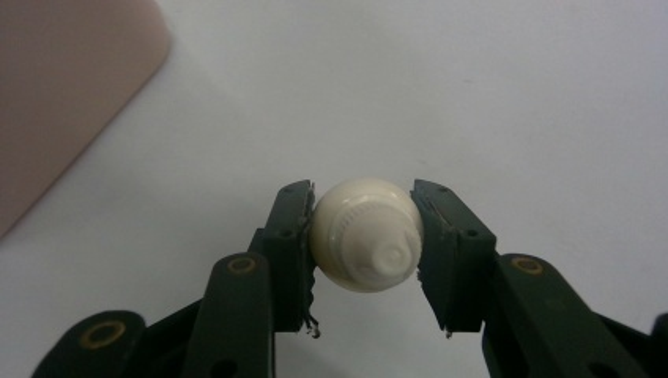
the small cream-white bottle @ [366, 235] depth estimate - 78 millimetres
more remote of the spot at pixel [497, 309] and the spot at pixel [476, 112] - the spot at pixel [476, 112]
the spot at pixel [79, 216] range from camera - 163 millimetres
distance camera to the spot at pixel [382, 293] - 177 millimetres
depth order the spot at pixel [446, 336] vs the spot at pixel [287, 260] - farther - the spot at pixel [446, 336]
